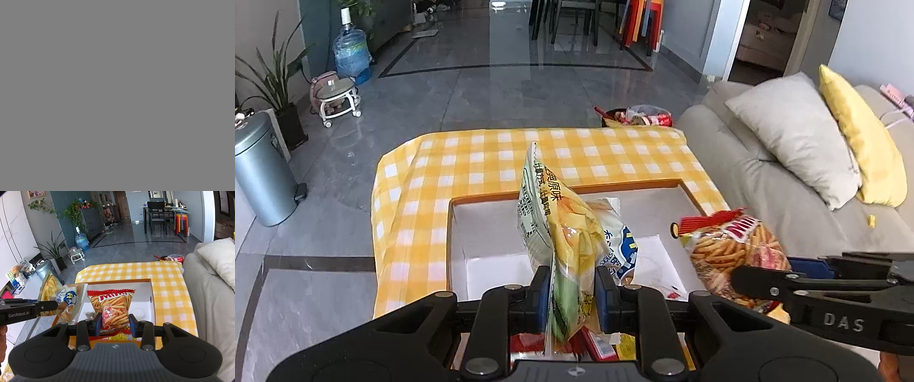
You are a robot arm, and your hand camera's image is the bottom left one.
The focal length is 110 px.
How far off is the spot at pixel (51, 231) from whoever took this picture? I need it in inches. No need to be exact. 64 inches
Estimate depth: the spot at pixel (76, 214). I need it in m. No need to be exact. 1.97 meters
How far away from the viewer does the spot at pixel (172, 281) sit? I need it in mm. 478 millimeters
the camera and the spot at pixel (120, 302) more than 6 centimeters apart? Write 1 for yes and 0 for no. 1
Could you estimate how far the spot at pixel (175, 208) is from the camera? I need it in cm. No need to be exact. 172 centimeters
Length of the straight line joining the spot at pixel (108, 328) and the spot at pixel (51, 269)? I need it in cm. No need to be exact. 138 centimeters
